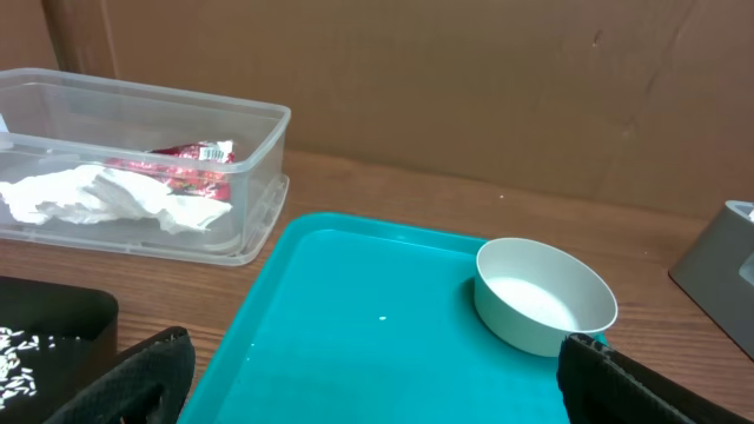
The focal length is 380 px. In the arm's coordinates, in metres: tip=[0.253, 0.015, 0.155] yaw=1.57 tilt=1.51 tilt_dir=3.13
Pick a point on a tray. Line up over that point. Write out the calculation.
Tray: pixel (359, 345)
Going straight down, the gripper lands: below the image
Gap right in the image ≈ 0.013 m
Gap up in the image ≈ 0.142 m
Image right, in the arm's axes = (cos(yaw), sin(yaw)) = (cos(1.57), sin(1.57)) = (0.001, 1.000)
Image up, in the arm's axes = (-sin(yaw), cos(yaw)) = (-1.000, 0.001)
Move = gap right × image right + gap up × image up = 0.013 × (0.001, 1.000) + 0.142 × (-1.000, 0.001) = (-0.142, 0.013) m
New position = tip + move = (0.253, 0.015) + (-0.142, 0.013) = (0.111, 0.028) m
Length of the move = √((-0.142)² + 0.013²) = 0.143 m
Lined up to begin with (within 0.02 m)? 0.143 ≥ 0.02, so no
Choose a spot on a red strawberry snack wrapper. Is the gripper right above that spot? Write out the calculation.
Red strawberry snack wrapper: pixel (190, 181)
Going straight down, the gripper lands: below the image
Gap right in the image ≈ -0.147 m
Gap up in the image ≈ 0.226 m
Image right, in the arm's axes = (cos(yaw), sin(yaw)) = (cos(1.57), sin(1.57)) = (0.001, 1.000)
Image up, in the arm's axes = (-sin(yaw), cos(yaw)) = (-1.000, 0.001)
Move = gap right × image right + gap up × image up = -0.147 × (0.001, 1.000) + 0.226 × (-1.000, 0.001) = (-0.226, -0.147) m
New position = tip + move = (0.253, 0.015) + (-0.226, -0.147) = (0.027, -0.132) m
Length of the move = √((-0.226)² + (-0.147)²) = 0.270 m
Lined up (within 0.02 m)? 0.270 ≥ 0.02, so no
